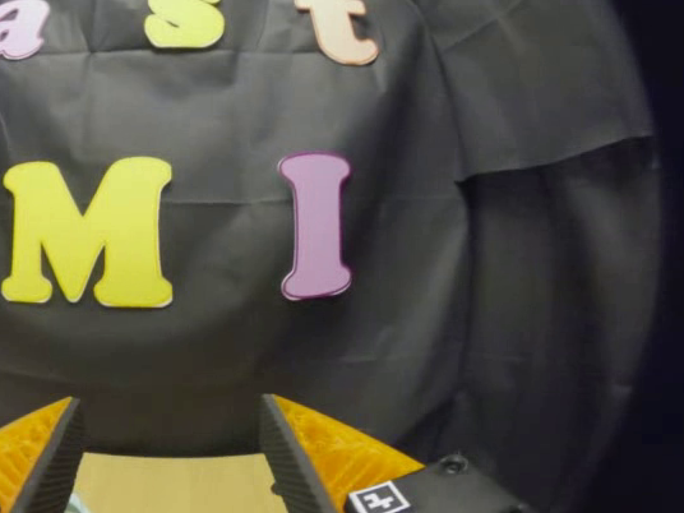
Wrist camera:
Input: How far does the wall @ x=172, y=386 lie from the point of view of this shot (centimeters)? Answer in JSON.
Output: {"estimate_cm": 71.4}
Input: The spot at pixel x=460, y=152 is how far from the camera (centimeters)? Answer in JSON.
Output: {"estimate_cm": 109.1}
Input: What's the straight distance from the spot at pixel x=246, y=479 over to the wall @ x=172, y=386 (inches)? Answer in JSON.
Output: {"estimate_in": 10.9}
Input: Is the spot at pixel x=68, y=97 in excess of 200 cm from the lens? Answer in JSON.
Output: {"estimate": false}
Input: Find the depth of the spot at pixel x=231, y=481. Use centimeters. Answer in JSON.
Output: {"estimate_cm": 66.9}
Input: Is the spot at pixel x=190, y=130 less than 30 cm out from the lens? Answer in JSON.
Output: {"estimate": false}
